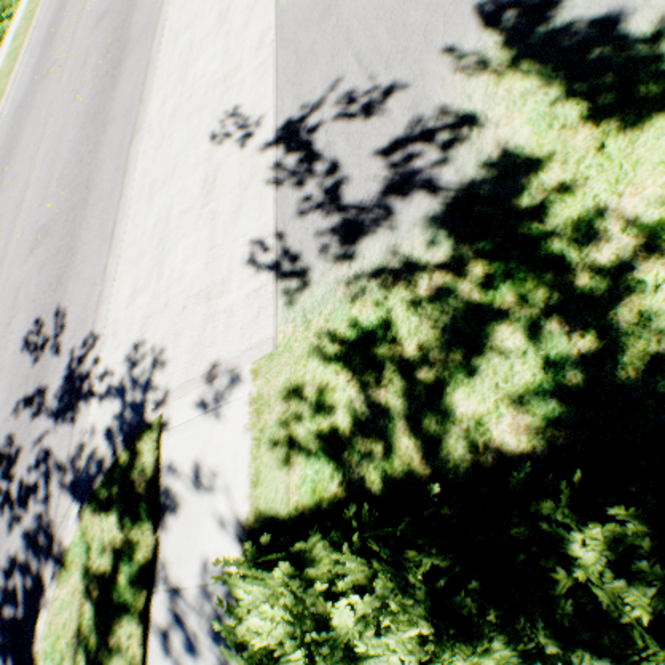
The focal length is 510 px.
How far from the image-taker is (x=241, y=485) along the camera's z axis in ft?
15.8

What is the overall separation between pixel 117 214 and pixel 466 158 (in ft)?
21.7

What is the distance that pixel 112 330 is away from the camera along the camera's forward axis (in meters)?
7.60

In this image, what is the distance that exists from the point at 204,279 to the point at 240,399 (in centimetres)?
201

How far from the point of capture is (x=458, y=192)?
15.4 ft

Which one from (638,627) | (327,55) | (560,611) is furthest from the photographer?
(327,55)

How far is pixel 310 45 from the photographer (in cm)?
738

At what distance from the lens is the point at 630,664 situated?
2.12 meters

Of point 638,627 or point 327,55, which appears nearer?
point 638,627

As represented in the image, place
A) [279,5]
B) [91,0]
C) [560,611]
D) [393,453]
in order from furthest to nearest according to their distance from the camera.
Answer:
[91,0], [279,5], [393,453], [560,611]

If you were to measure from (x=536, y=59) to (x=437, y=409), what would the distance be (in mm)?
3435

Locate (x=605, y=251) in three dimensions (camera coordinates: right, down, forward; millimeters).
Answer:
(2013, -598, 3649)

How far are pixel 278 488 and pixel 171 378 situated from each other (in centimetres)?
234

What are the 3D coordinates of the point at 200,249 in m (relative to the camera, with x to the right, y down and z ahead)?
(-1.75, -1.11, 6.97)

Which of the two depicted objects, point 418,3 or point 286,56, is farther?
point 286,56

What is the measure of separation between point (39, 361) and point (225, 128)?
490cm

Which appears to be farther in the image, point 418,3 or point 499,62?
point 418,3

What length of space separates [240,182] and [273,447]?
3915 millimetres

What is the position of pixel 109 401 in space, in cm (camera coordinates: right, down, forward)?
(-293, 91, 691)

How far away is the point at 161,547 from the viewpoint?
5.16m

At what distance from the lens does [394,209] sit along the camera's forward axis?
5.12 metres

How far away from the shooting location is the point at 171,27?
11.1m

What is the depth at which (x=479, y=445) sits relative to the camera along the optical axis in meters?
3.68
